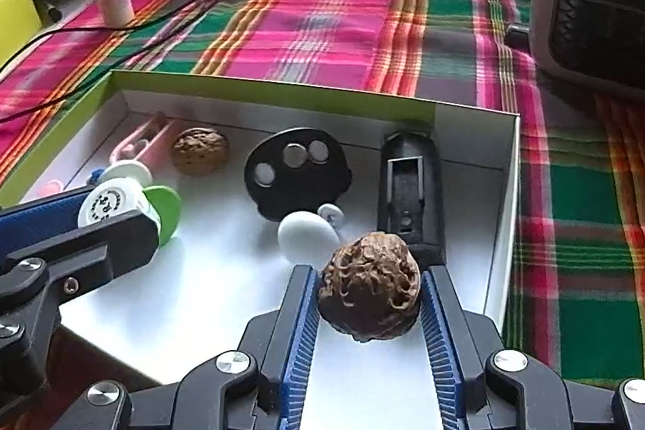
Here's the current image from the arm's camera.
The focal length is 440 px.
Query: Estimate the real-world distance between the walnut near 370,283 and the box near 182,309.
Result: 10 centimetres.
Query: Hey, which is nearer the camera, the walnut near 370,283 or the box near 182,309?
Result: The walnut.
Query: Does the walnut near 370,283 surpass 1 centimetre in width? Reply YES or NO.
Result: YES.
